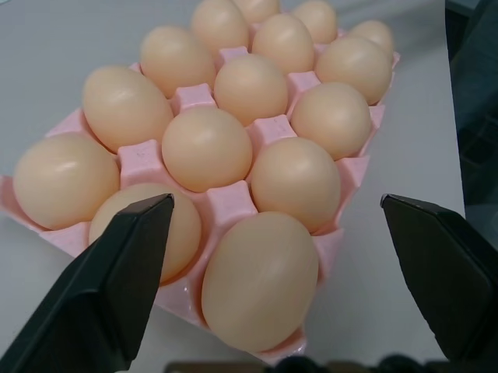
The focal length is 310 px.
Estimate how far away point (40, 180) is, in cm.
10.9
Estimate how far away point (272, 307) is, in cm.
9.2
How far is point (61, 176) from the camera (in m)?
0.112
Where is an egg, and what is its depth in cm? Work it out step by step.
Location: (261, 272)
Endpoints: (234, 346), (286, 215)
Size in pixels = √((286 - 234)² + (346 - 215)²) = 141 px
Physical size ≈ 4.6 cm
Distance = focal length × physical size / size in pixels = 310 × 4.6 / 141 = 10.1 cm
